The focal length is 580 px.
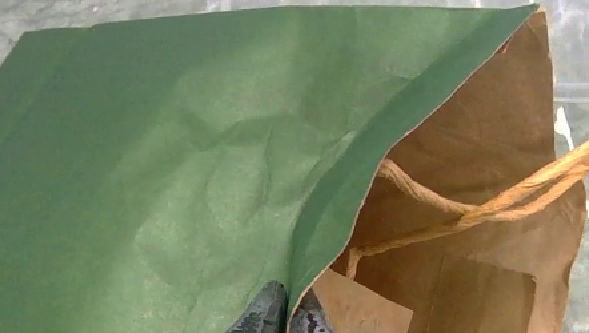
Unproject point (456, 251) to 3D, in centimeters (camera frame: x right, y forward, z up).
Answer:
(6.7, 23.2, -3.5)

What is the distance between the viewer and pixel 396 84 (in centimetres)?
16.6

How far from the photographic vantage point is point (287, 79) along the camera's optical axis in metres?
0.194

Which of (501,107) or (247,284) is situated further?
(501,107)

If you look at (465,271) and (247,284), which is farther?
(465,271)

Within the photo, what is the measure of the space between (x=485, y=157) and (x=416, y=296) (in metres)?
0.071

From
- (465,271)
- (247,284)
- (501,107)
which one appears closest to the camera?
(247,284)

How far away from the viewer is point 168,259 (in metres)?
0.187

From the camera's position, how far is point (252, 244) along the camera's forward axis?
0.168 meters

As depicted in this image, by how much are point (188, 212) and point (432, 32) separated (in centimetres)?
9.5

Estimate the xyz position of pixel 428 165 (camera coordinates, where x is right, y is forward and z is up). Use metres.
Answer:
(0.045, 0.194, 0.000)

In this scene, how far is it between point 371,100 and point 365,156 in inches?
1.09

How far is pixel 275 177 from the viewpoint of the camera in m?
0.176

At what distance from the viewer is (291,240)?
5.89 inches

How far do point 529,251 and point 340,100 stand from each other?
110 millimetres

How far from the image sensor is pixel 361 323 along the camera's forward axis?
0.585 ft

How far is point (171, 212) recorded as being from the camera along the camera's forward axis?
196 millimetres

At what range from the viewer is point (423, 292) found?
232 mm

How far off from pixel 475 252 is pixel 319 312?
5.16 inches

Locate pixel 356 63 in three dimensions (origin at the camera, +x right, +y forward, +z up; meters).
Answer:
(0.019, 0.179, 0.031)

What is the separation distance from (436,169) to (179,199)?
8.8 centimetres

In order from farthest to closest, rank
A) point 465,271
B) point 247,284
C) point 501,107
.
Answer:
point 465,271, point 501,107, point 247,284
